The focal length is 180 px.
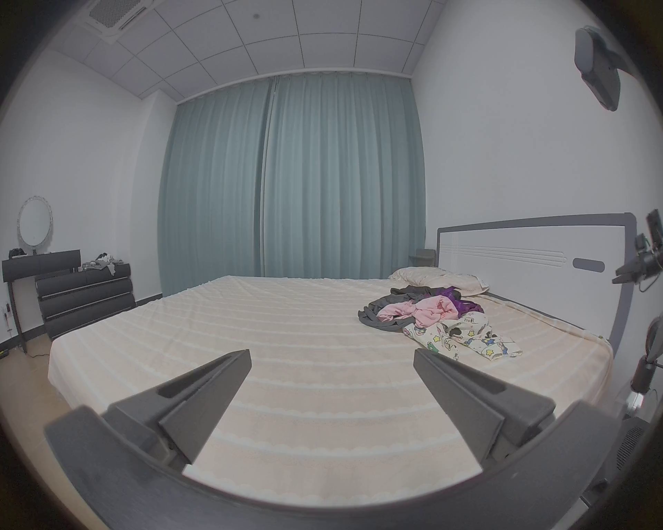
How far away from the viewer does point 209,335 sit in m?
0.502

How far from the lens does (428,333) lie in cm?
48.7

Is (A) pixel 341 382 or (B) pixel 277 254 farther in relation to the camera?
(B) pixel 277 254

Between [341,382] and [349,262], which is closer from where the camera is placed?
[341,382]

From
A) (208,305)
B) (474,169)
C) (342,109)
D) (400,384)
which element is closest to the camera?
(400,384)

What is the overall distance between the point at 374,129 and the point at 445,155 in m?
0.824

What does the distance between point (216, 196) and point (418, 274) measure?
2159 millimetres

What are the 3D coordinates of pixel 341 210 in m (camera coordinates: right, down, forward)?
(0.109, -0.547, 1.755)

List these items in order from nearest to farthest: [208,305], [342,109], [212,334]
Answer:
[212,334]
[208,305]
[342,109]

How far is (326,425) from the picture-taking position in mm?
235

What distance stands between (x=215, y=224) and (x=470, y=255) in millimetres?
2406

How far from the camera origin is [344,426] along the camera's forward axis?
23.4 centimetres

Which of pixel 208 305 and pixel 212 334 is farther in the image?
pixel 208 305

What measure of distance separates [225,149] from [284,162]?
781 millimetres

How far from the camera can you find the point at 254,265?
180.2 centimetres

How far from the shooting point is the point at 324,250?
5.902 feet

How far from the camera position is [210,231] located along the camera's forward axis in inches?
70.09

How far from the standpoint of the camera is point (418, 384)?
0.326 metres

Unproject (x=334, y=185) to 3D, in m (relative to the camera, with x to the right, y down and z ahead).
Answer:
(0.041, -0.812, 1.726)

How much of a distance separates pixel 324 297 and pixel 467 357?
737 millimetres

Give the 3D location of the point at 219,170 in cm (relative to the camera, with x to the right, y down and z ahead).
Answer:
(-127.0, -108.2, 170.3)

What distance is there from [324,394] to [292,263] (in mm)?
1577

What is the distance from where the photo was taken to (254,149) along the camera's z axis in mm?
1675
